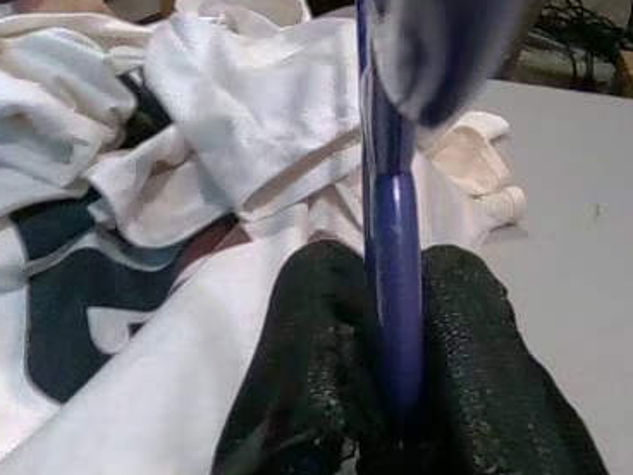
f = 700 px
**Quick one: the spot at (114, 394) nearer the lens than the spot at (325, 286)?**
No

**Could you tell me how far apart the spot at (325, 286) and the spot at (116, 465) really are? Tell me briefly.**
They're about 114 millimetres apart.

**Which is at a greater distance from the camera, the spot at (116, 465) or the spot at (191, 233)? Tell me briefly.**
The spot at (191, 233) is further.

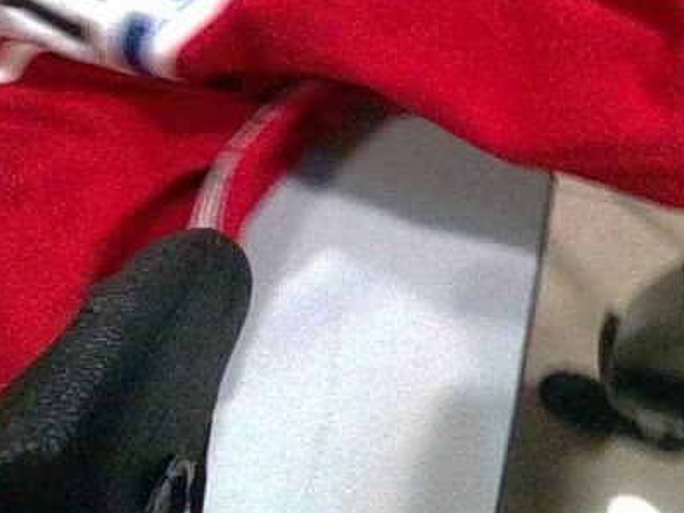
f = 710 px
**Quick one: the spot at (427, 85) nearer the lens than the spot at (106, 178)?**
Yes

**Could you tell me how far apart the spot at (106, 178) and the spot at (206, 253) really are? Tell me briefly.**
They're about 107 millimetres apart.

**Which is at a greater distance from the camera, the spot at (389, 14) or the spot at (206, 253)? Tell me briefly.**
The spot at (389, 14) is further.

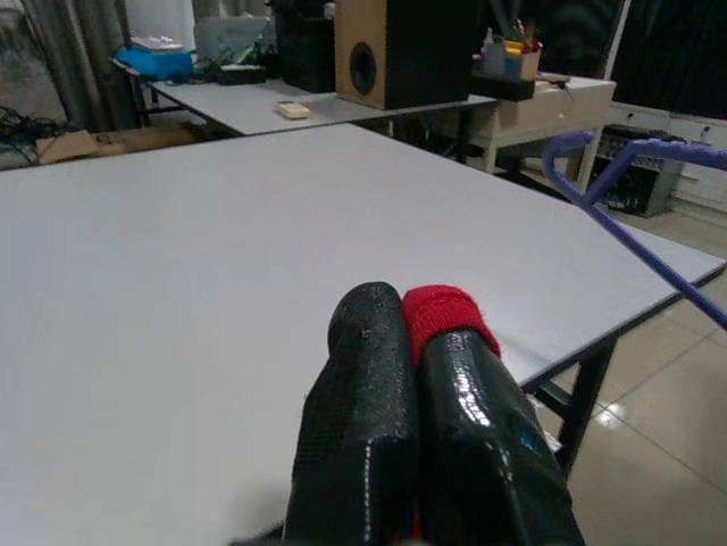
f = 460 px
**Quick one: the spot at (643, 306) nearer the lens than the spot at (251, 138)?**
Yes

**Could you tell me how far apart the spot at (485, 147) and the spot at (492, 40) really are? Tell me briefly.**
They're about 309 millimetres apart.

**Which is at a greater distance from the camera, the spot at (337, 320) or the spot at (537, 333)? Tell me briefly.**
The spot at (537, 333) is further.

